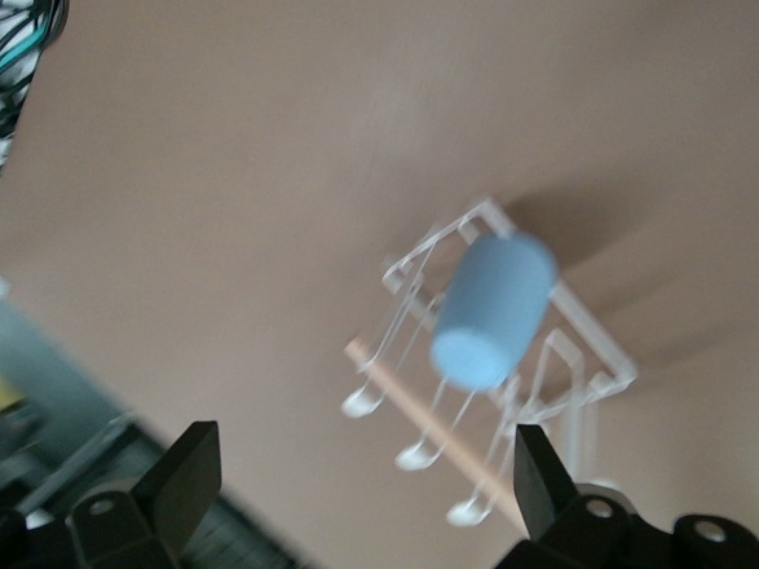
fingertip aim correction toward the light-blue cup at (494, 311): right: 7.2 centimeters, then up: 1.8 centimeters
end effector to the light-blue cup at (494, 311) axial: 16.1 centimeters
